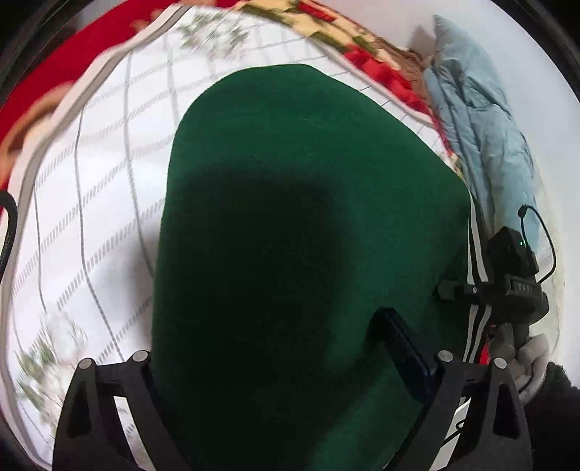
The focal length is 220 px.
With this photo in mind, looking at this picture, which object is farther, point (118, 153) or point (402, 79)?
point (402, 79)

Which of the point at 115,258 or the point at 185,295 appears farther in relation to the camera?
the point at 115,258

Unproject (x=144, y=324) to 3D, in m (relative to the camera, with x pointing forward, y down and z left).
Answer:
(0.126, 0.057, 0.103)

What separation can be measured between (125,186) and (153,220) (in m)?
0.039

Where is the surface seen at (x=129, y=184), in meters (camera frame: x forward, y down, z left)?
(0.136, -0.048, 0.125)

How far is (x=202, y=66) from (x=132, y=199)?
0.188 meters

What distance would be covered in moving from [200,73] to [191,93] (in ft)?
0.140

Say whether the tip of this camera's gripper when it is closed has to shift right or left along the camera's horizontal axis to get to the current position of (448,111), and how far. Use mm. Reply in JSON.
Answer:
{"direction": "right", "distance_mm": 560}

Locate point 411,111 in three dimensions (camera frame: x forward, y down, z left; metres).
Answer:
(0.441, -0.356, -0.324)

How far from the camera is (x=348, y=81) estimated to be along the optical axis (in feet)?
1.041

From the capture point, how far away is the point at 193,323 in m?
0.069

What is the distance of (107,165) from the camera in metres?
0.126

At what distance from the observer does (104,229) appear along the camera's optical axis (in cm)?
12.1

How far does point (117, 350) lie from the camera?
0.359ft

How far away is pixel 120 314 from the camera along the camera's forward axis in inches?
4.62

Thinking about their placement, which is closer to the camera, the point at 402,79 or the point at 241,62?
the point at 241,62

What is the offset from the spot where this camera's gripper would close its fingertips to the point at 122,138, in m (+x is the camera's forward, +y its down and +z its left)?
(0.004, -0.128, 0.146)

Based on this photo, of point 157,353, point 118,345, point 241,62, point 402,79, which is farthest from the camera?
point 402,79

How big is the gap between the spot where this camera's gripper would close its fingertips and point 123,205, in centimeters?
14.2

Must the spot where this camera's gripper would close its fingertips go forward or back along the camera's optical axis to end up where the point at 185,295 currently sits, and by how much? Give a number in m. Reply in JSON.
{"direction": "back", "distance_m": 0.060}

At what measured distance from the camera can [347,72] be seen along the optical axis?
0.326m

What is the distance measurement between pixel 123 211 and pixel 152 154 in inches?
2.11

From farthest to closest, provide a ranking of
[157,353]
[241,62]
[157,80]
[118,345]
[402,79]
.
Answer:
[402,79] → [241,62] → [157,80] → [118,345] → [157,353]

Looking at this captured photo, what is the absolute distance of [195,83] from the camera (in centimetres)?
17.8

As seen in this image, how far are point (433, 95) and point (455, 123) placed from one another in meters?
0.134

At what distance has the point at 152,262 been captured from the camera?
13.8 cm
